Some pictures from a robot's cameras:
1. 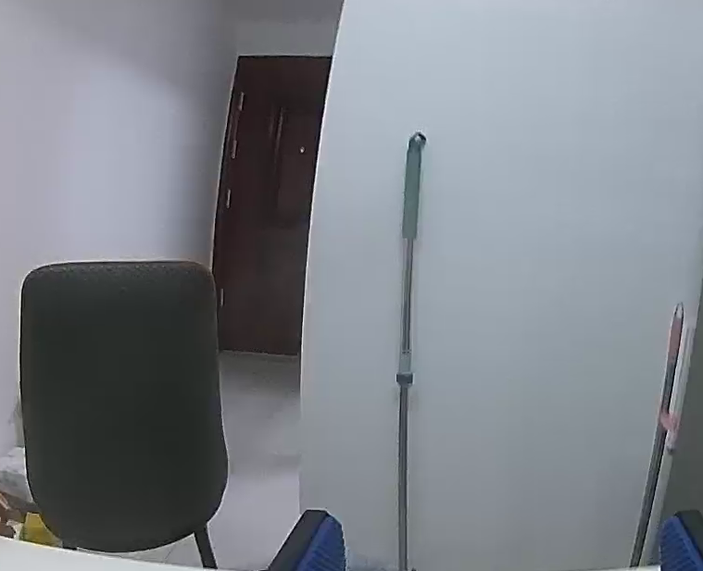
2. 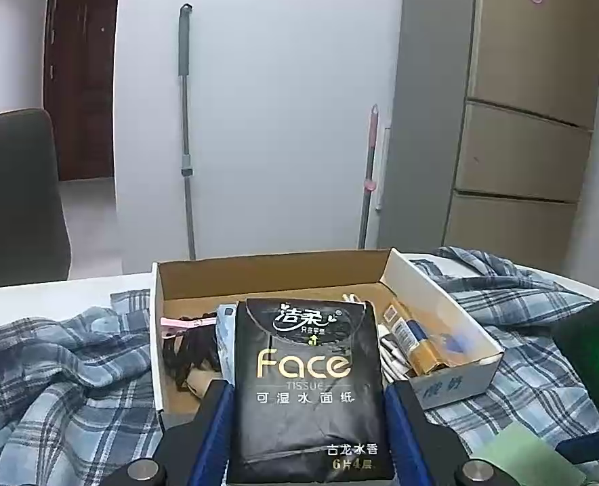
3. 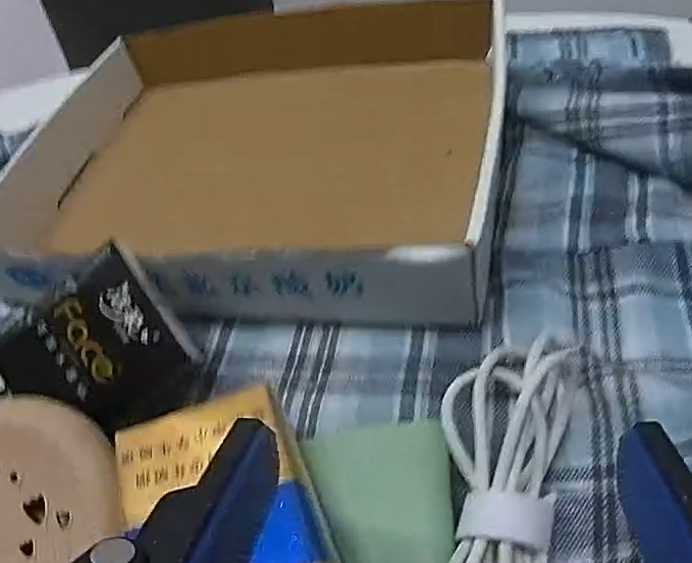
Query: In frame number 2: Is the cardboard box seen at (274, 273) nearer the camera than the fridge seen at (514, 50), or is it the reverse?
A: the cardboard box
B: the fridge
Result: A: the cardboard box
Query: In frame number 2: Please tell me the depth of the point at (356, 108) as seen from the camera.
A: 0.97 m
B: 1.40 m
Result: B: 1.40 m
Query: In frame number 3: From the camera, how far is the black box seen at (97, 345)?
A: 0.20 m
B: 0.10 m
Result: A: 0.20 m
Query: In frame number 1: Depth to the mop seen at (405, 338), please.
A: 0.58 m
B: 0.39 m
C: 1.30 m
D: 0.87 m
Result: C: 1.30 m
